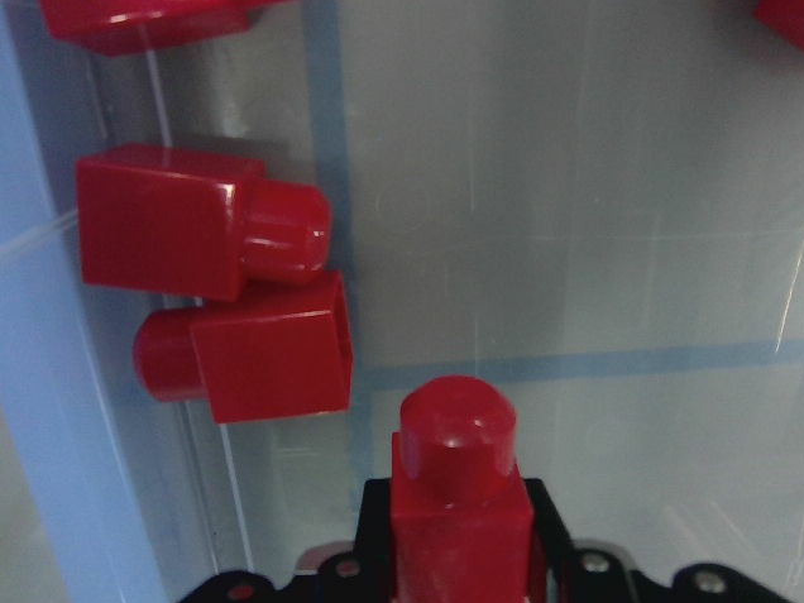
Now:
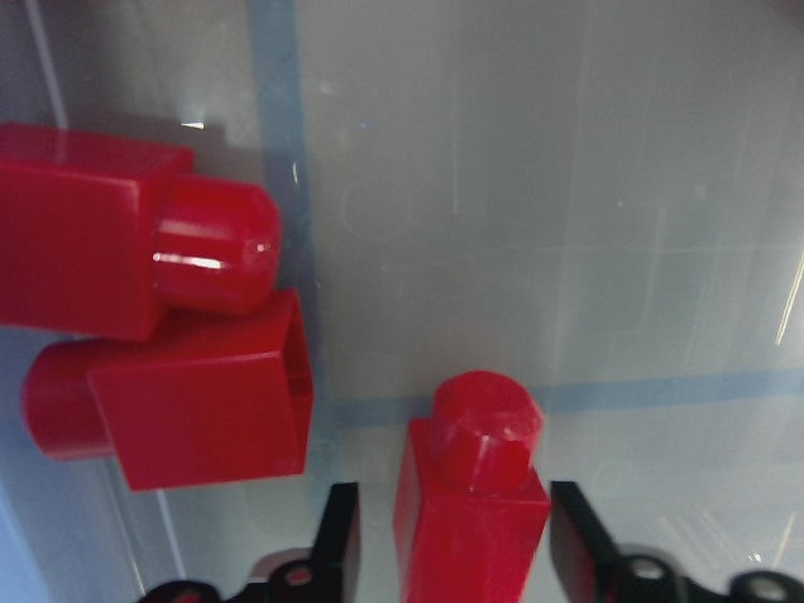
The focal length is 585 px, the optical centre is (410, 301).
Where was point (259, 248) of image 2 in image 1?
[316, 234]
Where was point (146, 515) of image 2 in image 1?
[214, 464]
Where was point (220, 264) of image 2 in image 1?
[289, 244]
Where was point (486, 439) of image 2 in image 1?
moved
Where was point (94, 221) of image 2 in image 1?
[201, 211]
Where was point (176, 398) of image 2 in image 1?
[254, 346]
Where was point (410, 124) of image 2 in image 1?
[429, 140]
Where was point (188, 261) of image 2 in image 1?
[266, 241]
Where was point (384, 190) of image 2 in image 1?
[410, 192]
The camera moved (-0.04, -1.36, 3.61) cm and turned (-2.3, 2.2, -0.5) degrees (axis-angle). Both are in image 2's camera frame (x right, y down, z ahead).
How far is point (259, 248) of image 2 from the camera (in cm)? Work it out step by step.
Match in image 1: (316, 234)
Lens distortion: small
Without the rotation = (316, 234) rotated by (2.3, -2.2, 0.5) degrees = (293, 209)
Disparity in y = 209 - 248 = -39 px
Pixels from centre = 209 - 301 = -92 px
Depth = (focal length · move down - pixels from centre · move ahead) / disparity = (585 · (-1.36) - (-92) · 3.61) / (-39) = (-795.6 - (-332.12)) / (-39) = -463.48 / (-39) = 11.9 cm
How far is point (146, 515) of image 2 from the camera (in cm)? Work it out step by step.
Match in image 1: (214, 464)
Lens distortion: small
Without the rotation = (214, 464) rotated by (2.3, -2.2, 0.5) degrees = (190, 439)
Disparity in y = 439 - 515 = -76 px
Pixels from centre = 439 - 301 = 138 px
Depth = (focal length · move down - pixels from centre · move ahead) / disparity = (585 · (-1.36) - 138 · 3.61) / (-76) = (-795.6 - 498.18) / (-76) = -1293.78 / (-76) = 17.0 cm
